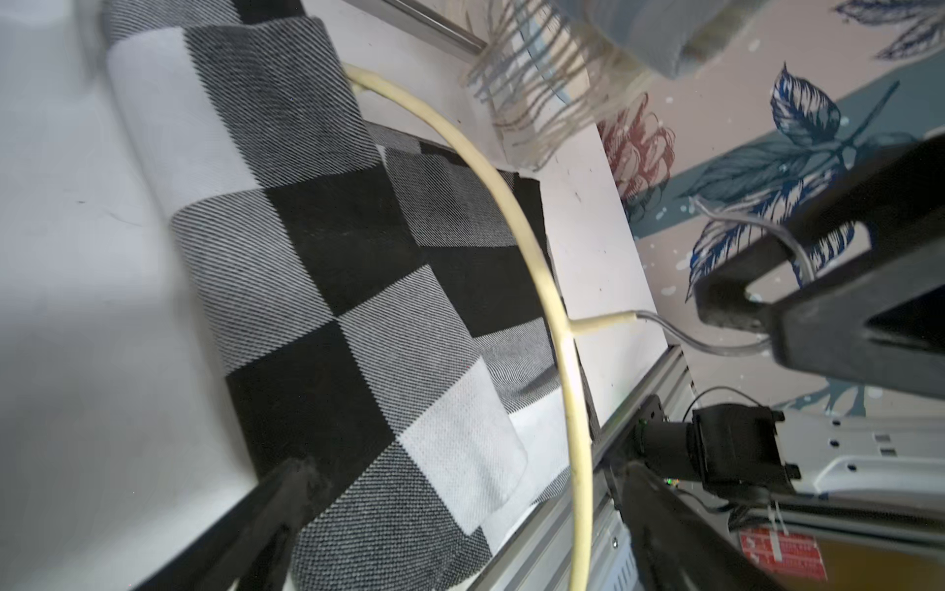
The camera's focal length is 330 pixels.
the cloth near (359,274) from fingertips, gripper axes (mm)	left 65; up 4; forward 122
